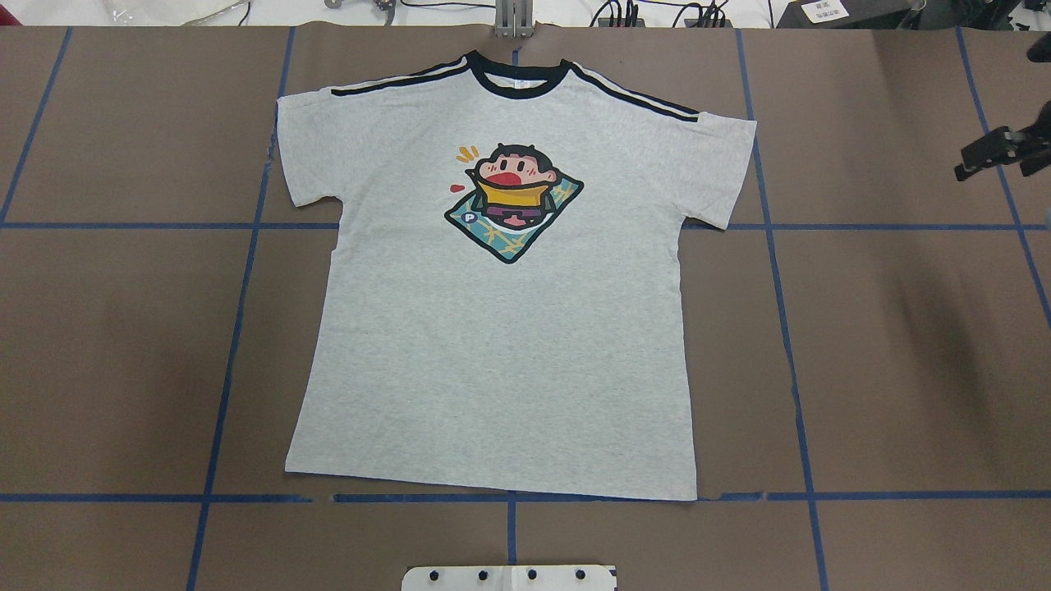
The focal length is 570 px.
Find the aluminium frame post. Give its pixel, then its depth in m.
(513, 17), 0.987 m
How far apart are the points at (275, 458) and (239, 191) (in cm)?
43.3
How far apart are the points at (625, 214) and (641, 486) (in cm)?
40.6
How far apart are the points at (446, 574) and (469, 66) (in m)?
0.796
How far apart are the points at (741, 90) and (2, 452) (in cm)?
123.1
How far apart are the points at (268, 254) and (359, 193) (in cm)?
16.7
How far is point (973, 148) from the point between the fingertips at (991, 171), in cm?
9.2
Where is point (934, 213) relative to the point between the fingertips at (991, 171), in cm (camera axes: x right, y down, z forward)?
2.6, 3.6, 14.4
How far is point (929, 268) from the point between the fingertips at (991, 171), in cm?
17.0
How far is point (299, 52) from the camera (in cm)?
101.2
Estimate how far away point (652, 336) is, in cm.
83.7
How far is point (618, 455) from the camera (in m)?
0.777
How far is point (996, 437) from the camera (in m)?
0.794
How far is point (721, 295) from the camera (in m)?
0.863
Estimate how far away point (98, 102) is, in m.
0.977
